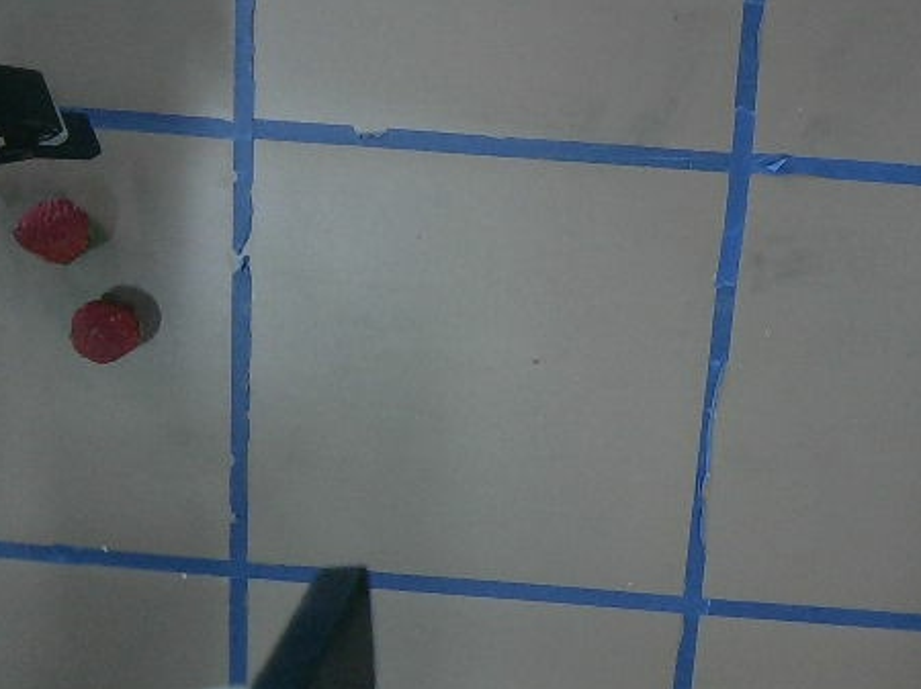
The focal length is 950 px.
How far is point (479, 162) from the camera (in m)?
0.467
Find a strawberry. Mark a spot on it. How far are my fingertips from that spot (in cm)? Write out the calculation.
Where the fingertips would meet: at (654, 584), depth ≈ 16.0 cm
Strawberry: at (54, 230), depth ≈ 44.9 cm
Ahead = object depth - fingertip depth = 44.9 - 16.0 = 28.9 cm
Right of the fingertips ≈ -26.2 cm
Down from the fingertips ≈ -6.4 cm
Total distance = √(ahead² + right² + down²) = √(28.9² + (-26.2)² + (-6.4)²) = 39.5 cm
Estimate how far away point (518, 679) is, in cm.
51.3
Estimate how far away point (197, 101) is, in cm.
46.6
